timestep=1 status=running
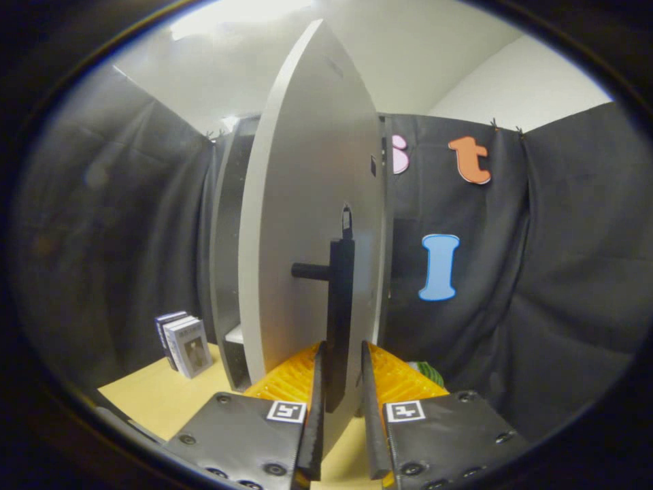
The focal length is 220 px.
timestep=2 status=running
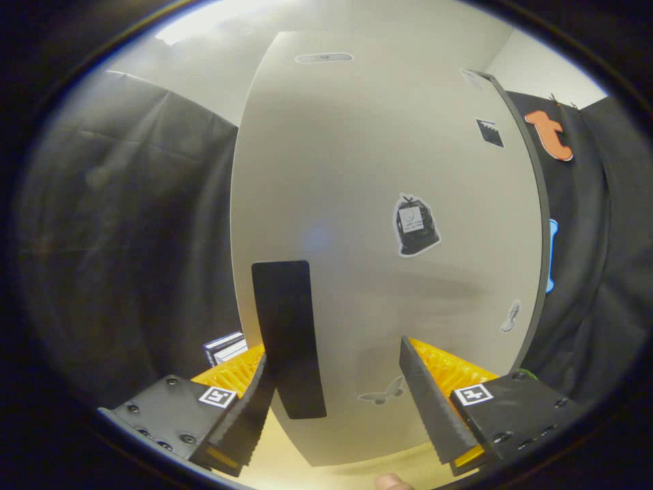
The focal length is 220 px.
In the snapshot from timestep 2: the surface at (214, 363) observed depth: 487 mm
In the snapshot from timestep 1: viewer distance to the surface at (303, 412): 60 mm
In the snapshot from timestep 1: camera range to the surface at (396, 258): 837 mm
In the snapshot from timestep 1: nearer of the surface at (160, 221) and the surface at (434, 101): the surface at (160, 221)
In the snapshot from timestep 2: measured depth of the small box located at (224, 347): 523 mm
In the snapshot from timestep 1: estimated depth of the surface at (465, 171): 774 mm
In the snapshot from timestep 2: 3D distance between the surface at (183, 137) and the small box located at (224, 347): 874 mm
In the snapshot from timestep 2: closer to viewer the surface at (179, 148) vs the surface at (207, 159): the surface at (179, 148)
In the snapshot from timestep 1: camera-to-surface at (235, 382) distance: 457 mm
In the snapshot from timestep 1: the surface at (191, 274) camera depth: 1024 mm
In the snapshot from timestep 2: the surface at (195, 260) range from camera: 765 mm
